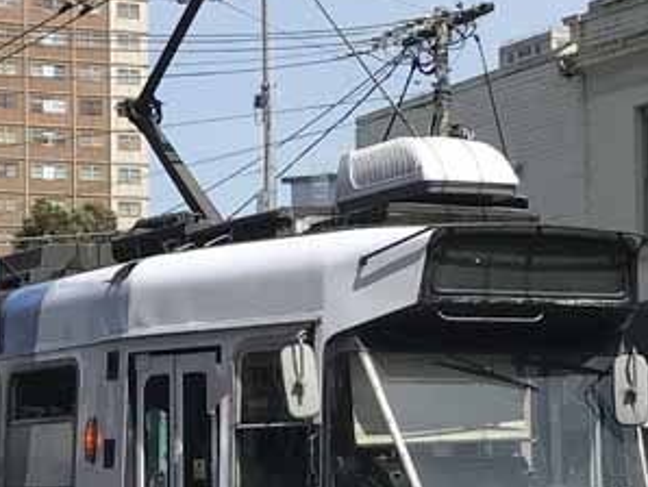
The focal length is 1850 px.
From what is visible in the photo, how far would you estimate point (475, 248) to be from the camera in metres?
9.21

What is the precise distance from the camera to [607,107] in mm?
26581

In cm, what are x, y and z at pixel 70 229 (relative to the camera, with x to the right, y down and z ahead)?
(-884, -50, 6416)

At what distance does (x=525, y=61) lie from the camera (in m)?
28.3

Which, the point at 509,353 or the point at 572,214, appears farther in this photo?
the point at 572,214

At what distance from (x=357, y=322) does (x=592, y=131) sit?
1824 centimetres

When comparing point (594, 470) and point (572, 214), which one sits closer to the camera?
point (594, 470)

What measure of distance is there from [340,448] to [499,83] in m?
20.2

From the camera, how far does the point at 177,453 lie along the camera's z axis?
387 inches

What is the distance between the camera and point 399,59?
96.6 ft

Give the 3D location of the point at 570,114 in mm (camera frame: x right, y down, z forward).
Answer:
(3599, -1887, 27278)

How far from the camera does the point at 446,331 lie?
9.18 m

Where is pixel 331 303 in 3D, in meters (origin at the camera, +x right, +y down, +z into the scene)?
(0.04, 0.30, 9.25)

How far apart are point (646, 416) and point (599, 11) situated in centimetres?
1780

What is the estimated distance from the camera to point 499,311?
9.22m

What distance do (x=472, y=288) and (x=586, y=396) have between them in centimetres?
85

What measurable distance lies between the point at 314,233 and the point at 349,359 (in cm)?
93

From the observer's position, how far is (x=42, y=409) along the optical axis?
11007 mm

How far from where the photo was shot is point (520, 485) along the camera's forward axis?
9020mm

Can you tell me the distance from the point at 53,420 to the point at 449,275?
117 inches
